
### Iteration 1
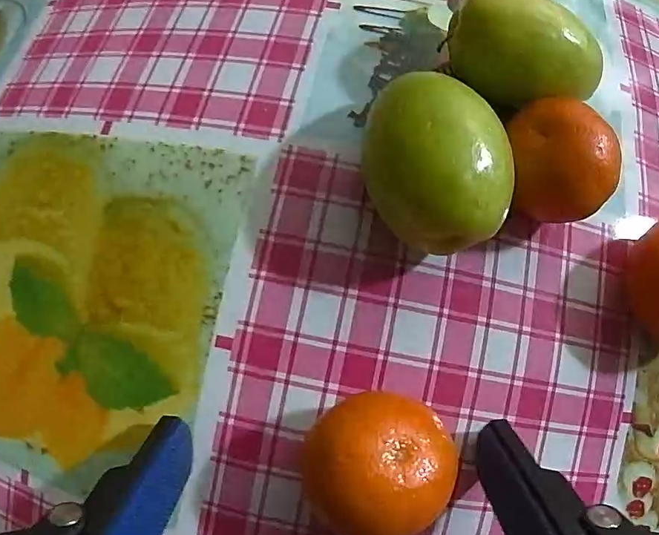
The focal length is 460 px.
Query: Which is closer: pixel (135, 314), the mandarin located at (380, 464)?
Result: The mandarin located at (380, 464) sits closer.
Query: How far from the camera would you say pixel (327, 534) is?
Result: Estimated at 111 millimeters.

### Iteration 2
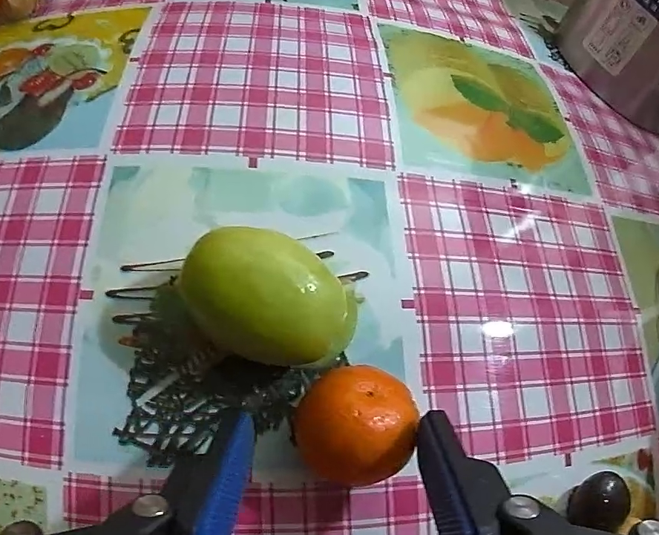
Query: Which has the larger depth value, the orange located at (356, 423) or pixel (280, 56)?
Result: Pixel (280, 56) is farther.
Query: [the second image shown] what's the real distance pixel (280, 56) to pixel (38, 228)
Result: It comes to 142 millimeters.

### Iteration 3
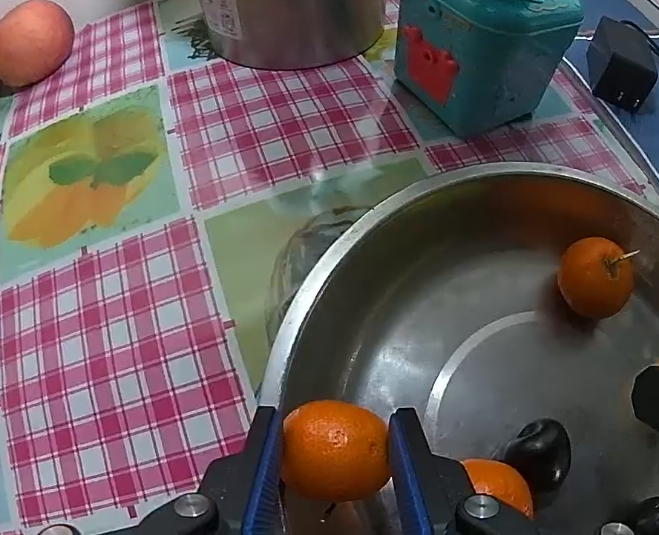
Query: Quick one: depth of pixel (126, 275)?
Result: I'd estimate 204 millimeters.
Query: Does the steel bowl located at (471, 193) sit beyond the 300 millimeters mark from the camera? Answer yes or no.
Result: No.
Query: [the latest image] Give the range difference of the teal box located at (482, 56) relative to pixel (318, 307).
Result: Around 25 millimeters deeper.
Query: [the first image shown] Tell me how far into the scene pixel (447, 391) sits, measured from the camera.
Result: The camera is 121 millimeters from pixel (447, 391).
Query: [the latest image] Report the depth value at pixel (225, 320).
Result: The depth is 193 millimeters.
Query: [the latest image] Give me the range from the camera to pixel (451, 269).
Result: It's about 197 millimeters away.
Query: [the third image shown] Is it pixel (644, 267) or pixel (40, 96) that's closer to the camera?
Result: Going with pixel (644, 267).
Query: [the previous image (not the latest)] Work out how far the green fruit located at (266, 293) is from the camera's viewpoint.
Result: It's 125 millimeters away.
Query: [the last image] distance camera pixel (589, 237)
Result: The camera is 197 millimeters from pixel (589, 237).
